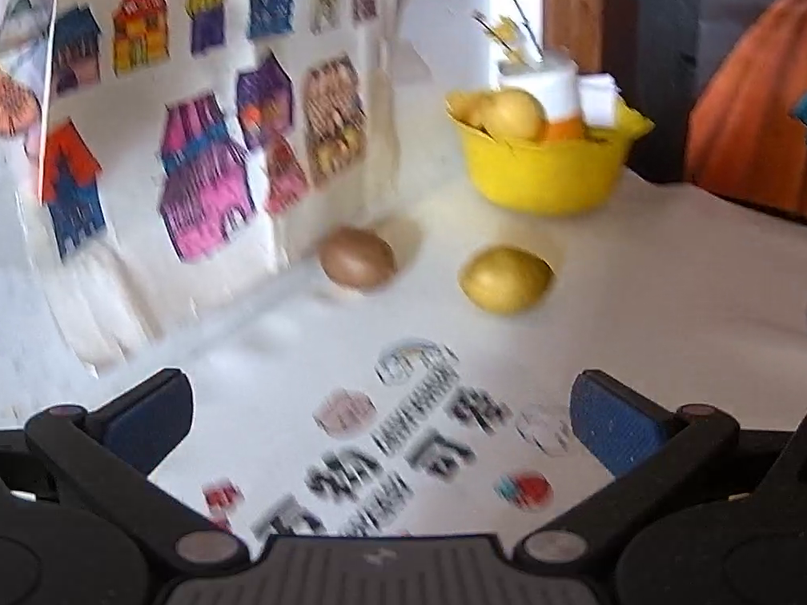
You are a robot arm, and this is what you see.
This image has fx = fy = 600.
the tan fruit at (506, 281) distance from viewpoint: 17.3 inches
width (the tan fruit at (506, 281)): 2.4 inches
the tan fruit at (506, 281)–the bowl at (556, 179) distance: 6.4 inches
